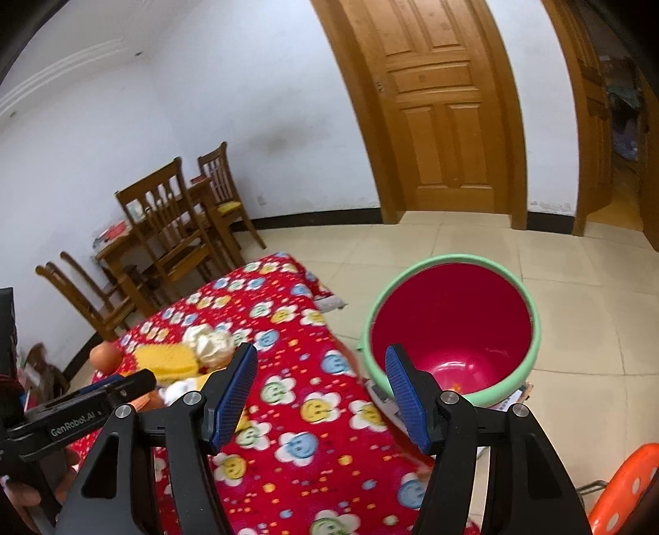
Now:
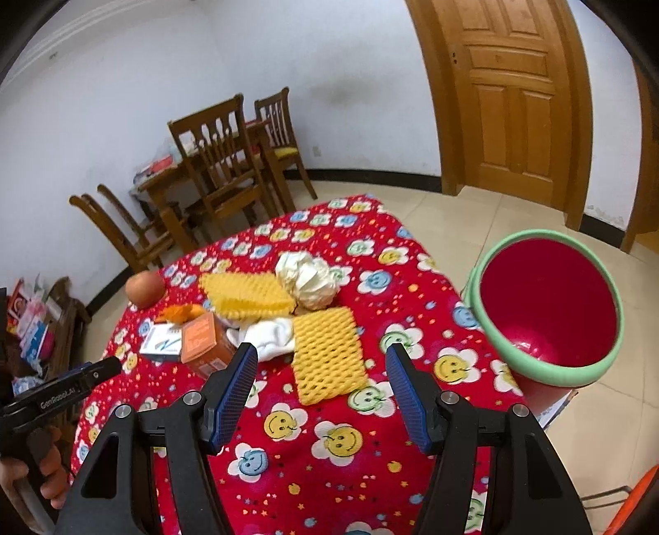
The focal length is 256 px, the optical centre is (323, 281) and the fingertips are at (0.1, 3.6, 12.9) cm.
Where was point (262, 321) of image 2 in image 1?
[177, 381]
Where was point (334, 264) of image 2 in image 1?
[238, 327]
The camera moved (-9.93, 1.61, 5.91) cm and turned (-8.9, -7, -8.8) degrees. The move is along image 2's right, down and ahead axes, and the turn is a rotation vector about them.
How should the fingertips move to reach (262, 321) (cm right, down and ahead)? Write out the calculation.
In image 1: (177, 381)
Lens distortion: too large to triangulate
Estimated depth ≈ 22.4 cm
Right of the camera ≈ -5.5 cm
Down from the camera ≈ 3.6 cm
From the fingertips = (right, down, depth) − fingertips = (-5.5, 3.6, 22.4) − (0.1, 3.6, 12.9) = (-5.6, 0.0, 9.5) cm
Between the fingers? no
